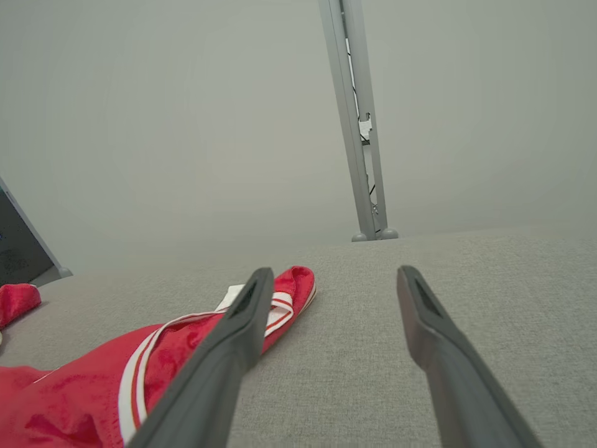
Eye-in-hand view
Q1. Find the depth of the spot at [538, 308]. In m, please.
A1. About 0.239 meters from the camera.

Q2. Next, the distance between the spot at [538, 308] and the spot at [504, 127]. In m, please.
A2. About 0.435 meters apart.

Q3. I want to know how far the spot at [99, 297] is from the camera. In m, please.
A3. 0.469 meters.

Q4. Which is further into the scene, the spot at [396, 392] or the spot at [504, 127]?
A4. That's the spot at [504, 127].

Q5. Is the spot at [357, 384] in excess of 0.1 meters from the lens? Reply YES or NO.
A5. YES.

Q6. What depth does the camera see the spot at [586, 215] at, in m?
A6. Approximately 0.562 meters.

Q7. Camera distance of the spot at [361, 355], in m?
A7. It's roughly 0.241 meters from the lens.

